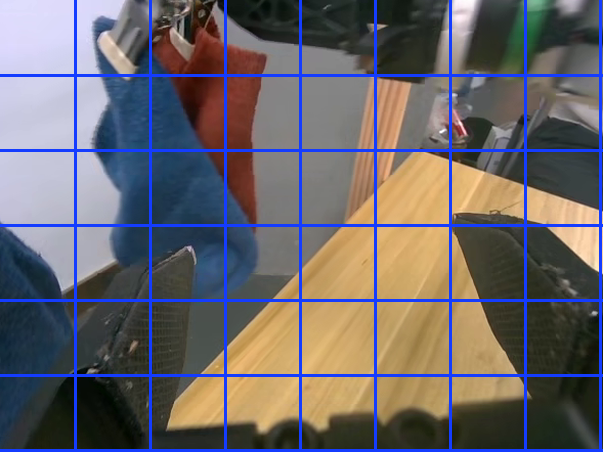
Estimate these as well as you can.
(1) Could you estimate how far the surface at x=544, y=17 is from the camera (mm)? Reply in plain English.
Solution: 138 millimetres or so.
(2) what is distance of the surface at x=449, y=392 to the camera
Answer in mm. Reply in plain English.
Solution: 275 millimetres or so.
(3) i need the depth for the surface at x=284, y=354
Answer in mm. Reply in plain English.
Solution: About 292 millimetres from the camera.
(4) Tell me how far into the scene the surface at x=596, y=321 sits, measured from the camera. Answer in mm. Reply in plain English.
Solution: I'd say 61 millimetres.
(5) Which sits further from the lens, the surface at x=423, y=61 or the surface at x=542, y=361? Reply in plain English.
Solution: The more distant is the surface at x=423, y=61.
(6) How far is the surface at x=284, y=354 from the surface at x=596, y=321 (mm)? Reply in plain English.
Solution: Best guess: 250 millimetres.
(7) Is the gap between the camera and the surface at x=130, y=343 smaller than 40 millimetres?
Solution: No.
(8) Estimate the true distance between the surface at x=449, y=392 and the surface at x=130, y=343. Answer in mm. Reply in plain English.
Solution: My estimate is 262 millimetres.
